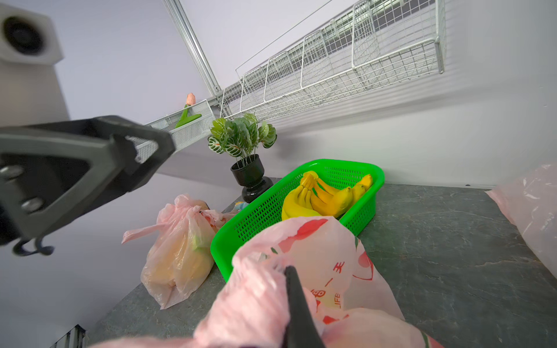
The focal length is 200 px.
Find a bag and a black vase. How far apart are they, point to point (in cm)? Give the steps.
Bag: at (178, 265), depth ≈ 44.9 cm
Black vase: at (248, 174), depth ≈ 54.8 cm
Difference in the image plane ≈ 24.1 cm
Depth difference = 54.8 − 44.9 = 9.9 cm
Distance = √(difference in the image plane² + depth difference²) = √(24.1² + 9.9²) = 26.1 cm
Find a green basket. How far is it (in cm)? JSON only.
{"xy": [341, 174], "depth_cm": 51.4}
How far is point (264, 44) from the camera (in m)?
0.570
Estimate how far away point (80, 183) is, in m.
0.096
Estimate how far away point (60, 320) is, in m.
0.524
